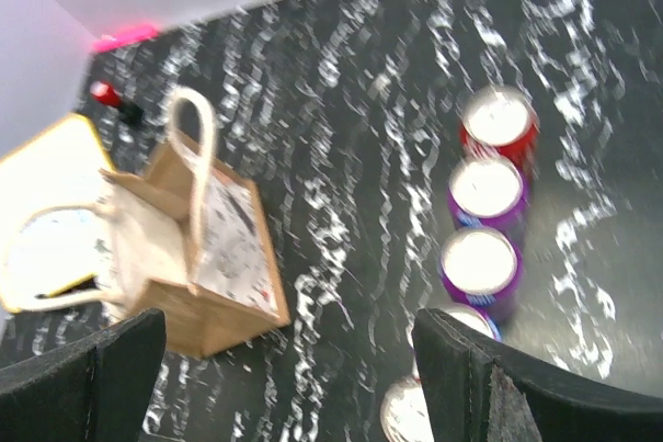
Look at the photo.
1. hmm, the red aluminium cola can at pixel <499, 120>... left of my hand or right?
I'd say right.
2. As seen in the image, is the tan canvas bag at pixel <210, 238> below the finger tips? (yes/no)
No.
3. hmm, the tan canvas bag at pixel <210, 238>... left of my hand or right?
I'd say left.
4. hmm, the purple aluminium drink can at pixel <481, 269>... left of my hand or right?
I'd say right.
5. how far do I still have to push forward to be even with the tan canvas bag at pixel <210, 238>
About 20.3 centimetres.
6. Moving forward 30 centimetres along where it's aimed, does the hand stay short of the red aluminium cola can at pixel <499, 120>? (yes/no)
No
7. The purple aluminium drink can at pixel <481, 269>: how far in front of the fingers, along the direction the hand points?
Close to 13.1 centimetres.
